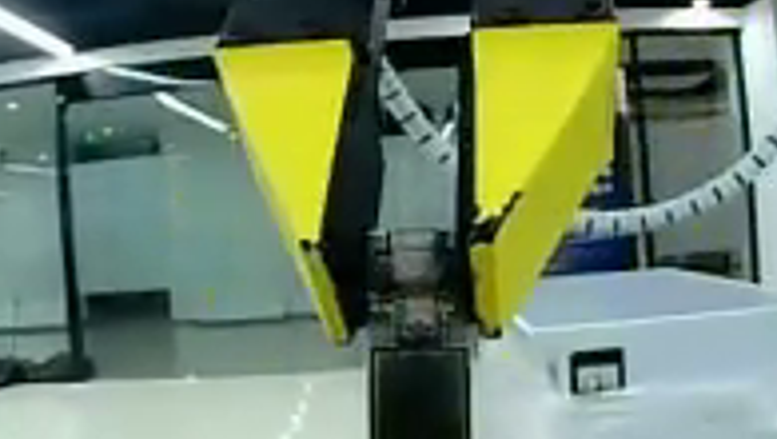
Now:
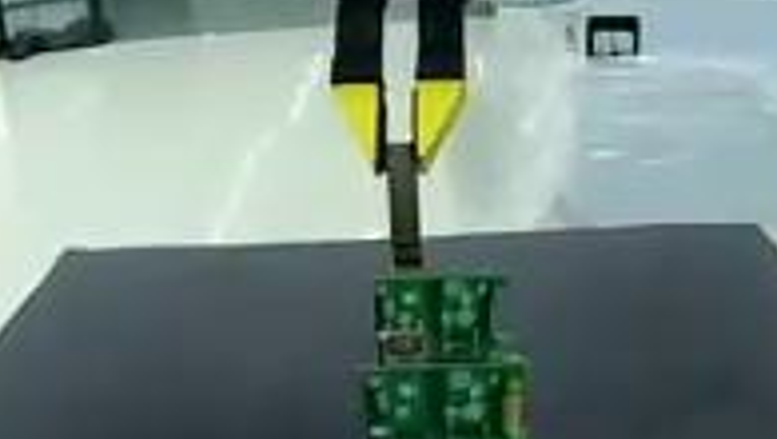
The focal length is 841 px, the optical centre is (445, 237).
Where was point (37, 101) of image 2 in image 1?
[17, 430]
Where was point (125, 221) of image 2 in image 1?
out of view
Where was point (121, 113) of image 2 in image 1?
out of view
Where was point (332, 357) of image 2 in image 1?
out of view
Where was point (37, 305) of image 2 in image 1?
out of view
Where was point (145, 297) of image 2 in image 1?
out of view
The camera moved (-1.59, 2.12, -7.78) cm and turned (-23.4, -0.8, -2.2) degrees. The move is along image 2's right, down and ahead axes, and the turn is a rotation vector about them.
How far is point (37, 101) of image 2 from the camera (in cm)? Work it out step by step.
In image 1: (17, 430)
Lens distortion: too large to triangulate
Depth: about 432.6 cm
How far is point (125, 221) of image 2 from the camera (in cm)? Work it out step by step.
In image 1: out of view, so can't triangulate
Depth: about 279.5 cm
